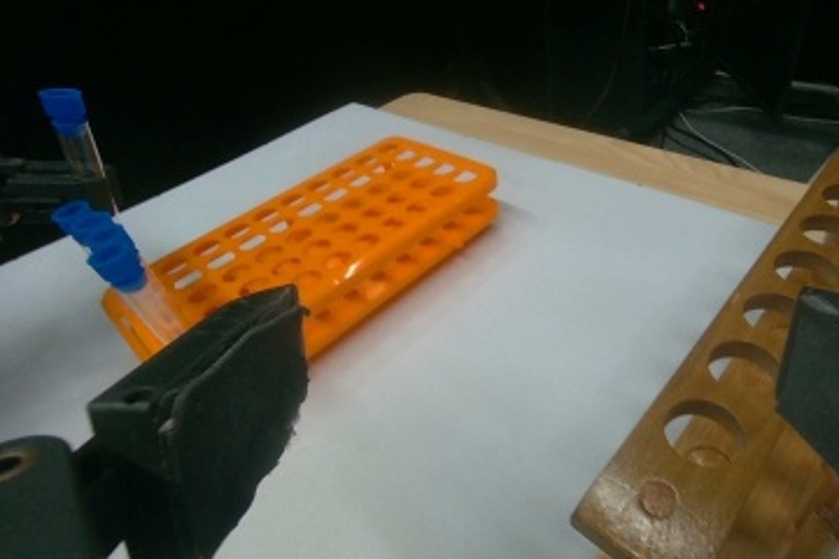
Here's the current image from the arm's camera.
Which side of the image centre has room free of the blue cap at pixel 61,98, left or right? right
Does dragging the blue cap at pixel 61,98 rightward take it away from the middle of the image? no
